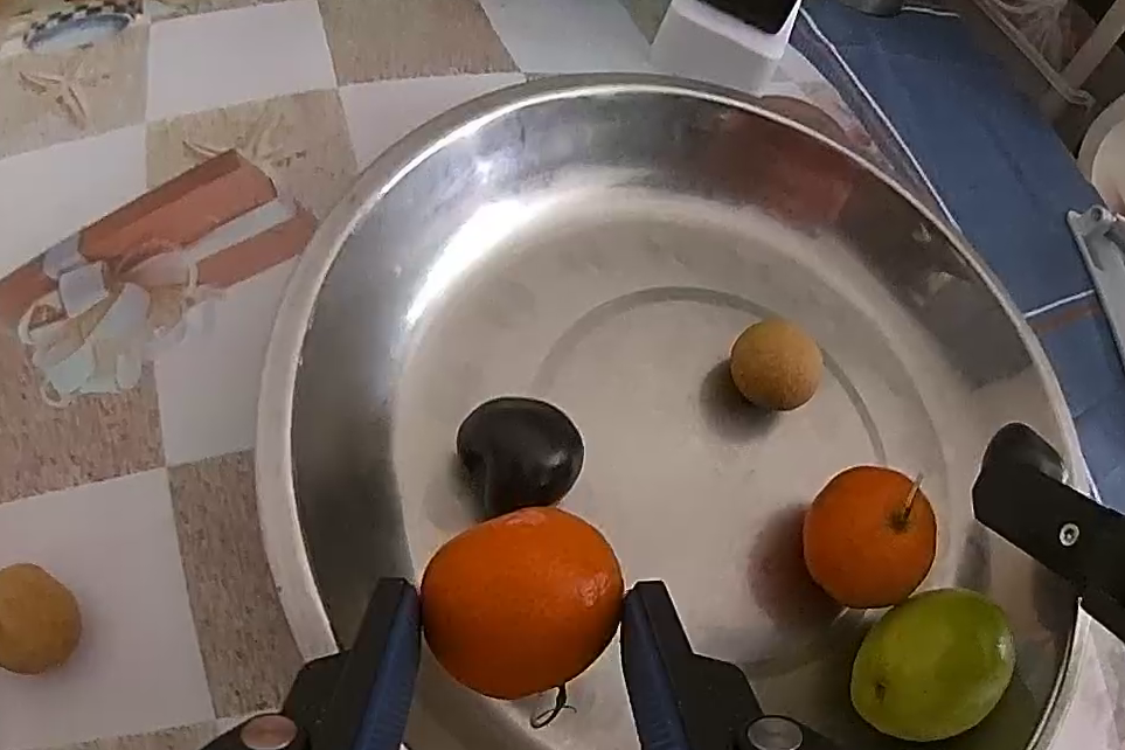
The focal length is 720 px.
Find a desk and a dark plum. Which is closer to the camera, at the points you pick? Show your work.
Desk: at (221, 78), depth ≈ 21.7 cm
Dark plum: at (519, 455), depth ≈ 15.7 cm
Comparison: 15.7 < 21.7
Closer: dark plum
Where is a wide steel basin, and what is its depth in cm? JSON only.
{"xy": [384, 242], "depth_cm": 17.1}
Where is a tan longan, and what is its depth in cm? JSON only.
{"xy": [776, 361], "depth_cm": 18.3}
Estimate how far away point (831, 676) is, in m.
0.17
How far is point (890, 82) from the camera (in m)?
0.30
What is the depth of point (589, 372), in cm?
19.4
